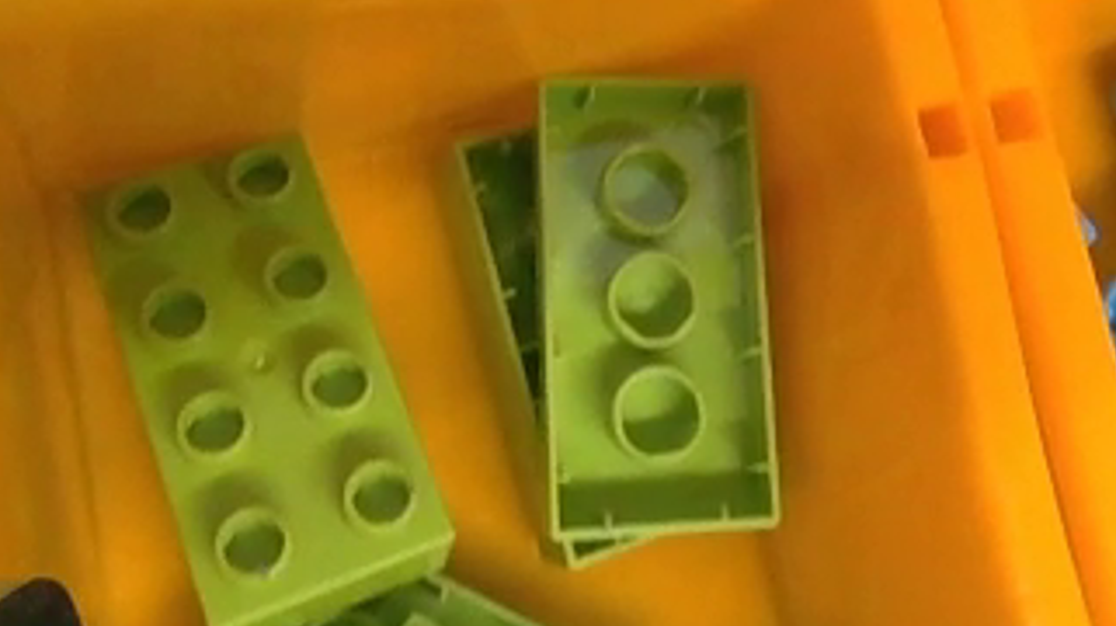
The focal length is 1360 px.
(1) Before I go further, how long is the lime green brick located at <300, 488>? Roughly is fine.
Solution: I'd say 6 centimeters.
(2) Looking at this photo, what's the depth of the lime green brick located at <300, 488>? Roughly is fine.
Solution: Close to 17 centimeters.
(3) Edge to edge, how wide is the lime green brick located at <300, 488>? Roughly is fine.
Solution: I'd estimate 3 centimeters.
